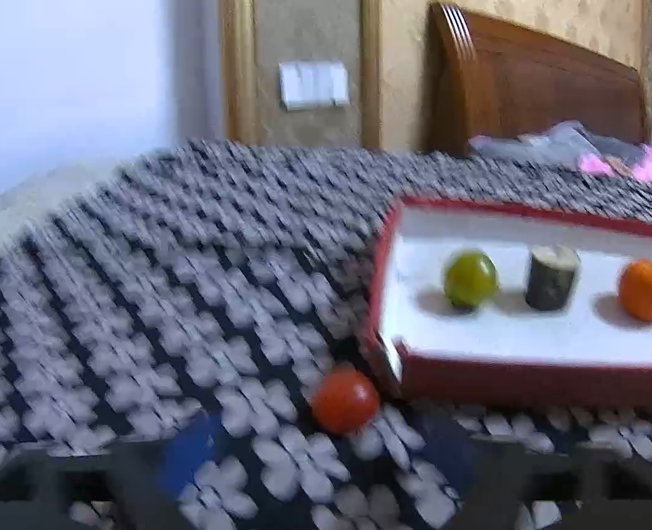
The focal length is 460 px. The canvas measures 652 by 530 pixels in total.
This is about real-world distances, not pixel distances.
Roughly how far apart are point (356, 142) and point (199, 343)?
3.108ft

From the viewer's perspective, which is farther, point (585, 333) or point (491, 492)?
point (585, 333)

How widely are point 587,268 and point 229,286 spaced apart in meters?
0.27

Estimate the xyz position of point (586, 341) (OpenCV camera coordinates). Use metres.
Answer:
(0.155, 0.042, 0.241)

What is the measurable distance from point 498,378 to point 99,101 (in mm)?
889

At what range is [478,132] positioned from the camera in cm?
121.0

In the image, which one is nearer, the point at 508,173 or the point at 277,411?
the point at 277,411

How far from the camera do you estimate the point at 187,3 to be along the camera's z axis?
33.23 inches

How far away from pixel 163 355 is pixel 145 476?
15.9 cm

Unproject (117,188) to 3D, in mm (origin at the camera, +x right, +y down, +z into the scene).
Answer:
(-268, -102, 549)

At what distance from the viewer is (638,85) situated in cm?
198.2

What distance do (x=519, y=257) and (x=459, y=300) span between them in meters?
0.10

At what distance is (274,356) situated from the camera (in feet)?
0.76

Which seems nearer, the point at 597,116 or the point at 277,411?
the point at 277,411

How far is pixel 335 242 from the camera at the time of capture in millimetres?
370

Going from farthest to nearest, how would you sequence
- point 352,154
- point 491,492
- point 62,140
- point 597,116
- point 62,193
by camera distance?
point 597,116
point 62,140
point 352,154
point 62,193
point 491,492

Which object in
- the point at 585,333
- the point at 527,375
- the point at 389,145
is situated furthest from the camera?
the point at 389,145

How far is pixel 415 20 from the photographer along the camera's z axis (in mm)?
1142

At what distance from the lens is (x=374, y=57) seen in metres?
1.04

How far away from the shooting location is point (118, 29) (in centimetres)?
77.7

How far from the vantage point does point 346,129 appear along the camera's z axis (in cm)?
108.1

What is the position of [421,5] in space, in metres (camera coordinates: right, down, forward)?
(0.270, -0.738, 1.141)

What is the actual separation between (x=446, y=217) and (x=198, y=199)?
0.27 meters
